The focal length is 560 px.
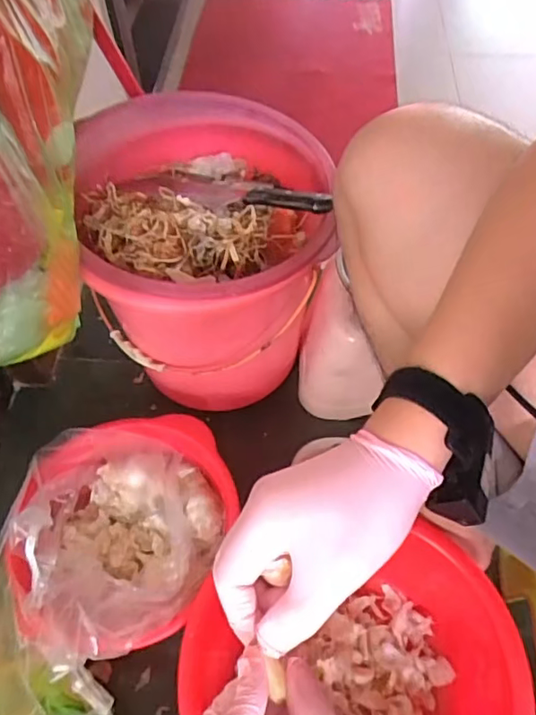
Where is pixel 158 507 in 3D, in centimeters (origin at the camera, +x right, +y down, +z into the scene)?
(-14.1, 19.3, 71.9)

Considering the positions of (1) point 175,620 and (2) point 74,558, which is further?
(2) point 74,558

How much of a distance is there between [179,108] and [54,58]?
0.364m

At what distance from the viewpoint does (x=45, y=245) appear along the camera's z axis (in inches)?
16.72

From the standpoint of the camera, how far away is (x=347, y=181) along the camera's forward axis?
44.8 centimetres

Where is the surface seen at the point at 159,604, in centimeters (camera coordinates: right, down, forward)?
(-12.1, 27.5, 62.2)

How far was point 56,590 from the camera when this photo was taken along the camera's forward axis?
0.589m

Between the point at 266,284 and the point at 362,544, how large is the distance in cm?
35.3

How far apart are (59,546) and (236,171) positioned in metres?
0.551

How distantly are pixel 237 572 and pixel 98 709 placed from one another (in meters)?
0.389

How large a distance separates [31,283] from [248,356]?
1.086ft

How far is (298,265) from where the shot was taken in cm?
60.9

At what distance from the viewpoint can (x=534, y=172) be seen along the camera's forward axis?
0.340m

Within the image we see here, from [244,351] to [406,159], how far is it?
0.345 m

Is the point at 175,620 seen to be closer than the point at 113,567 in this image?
Yes

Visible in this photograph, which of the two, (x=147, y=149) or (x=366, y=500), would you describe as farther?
(x=147, y=149)

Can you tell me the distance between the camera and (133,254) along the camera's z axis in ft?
2.016

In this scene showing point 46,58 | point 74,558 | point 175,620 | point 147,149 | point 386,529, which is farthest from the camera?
point 147,149

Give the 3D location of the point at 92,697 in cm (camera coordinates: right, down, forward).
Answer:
(-17.7, 34.3, 56.4)

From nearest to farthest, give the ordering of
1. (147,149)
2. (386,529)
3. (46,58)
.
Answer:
(386,529) → (46,58) → (147,149)

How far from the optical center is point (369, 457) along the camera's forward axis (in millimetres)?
298

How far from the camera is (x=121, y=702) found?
743 mm

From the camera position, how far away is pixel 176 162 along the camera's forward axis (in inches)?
30.97
